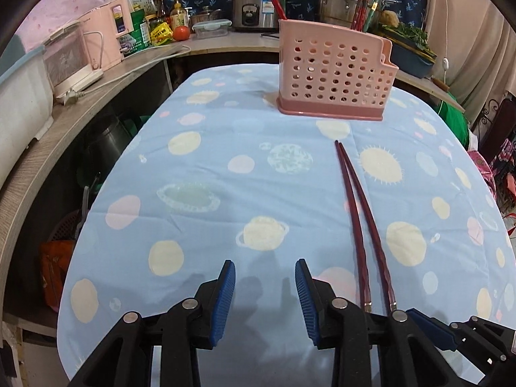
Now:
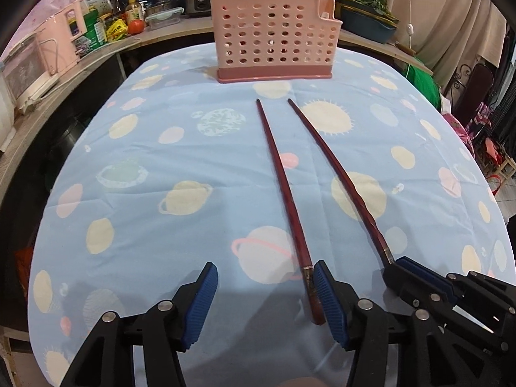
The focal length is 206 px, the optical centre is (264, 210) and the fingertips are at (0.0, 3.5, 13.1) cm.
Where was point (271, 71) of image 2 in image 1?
[331, 109]
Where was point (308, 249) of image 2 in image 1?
[369, 289]
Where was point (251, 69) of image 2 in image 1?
[314, 104]
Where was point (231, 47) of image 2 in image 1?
[298, 80]
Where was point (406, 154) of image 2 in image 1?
[443, 205]
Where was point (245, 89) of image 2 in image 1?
[309, 126]
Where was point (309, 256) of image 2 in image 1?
[370, 295]
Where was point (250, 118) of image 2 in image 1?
[317, 158]
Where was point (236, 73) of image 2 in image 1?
[299, 107]
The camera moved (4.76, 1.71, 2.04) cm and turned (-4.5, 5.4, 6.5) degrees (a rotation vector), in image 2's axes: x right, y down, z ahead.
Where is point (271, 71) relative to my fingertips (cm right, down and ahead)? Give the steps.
Match in image 1: (331, 109)
Lens distortion: too large to triangulate
Depth by eye ≈ 25.0 cm
Right of the camera ≈ 1.0 cm
Down from the camera ≈ -20.3 cm
Offset = (right, down, depth) − fingertips = (1.0, -20.3, 25.0) − (0.0, 3.5, 13.1) = (1.0, -23.8, 11.9) cm
Between the fingers? no
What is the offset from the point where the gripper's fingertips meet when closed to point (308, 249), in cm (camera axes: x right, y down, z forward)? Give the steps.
Match in image 1: (369, 289)
Lens distortion: too large to triangulate
Depth by eye ≈ 14.1 cm
Right of the camera = (x − centre x) × depth ÷ focal length = (308 − 264) × 14.1 ÷ 206 = 3.0 cm
Down from the camera = (y − centre y) × depth ÷ focal length = (249 − 210) × 14.1 ÷ 206 = 2.7 cm
Offset = (right, down, depth) − fingertips = (3.0, 2.7, 14.1) − (0.0, 3.5, 13.1) = (3.0, -0.8, 1.0) cm
Between the fingers? maybe
